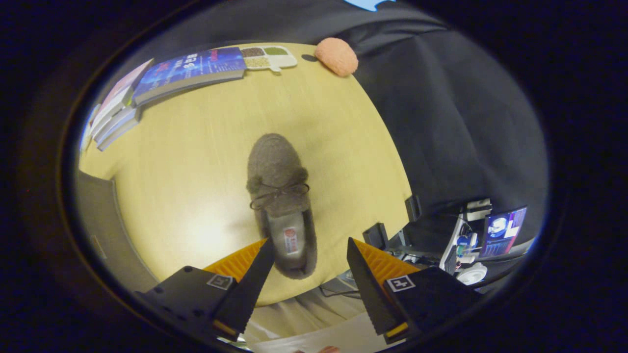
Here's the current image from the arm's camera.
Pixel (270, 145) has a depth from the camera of 8 in.
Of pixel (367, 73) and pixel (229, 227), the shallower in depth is pixel (229, 227).
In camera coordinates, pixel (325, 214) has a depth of 11 in.
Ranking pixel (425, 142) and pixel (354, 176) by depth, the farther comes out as pixel (425, 142).
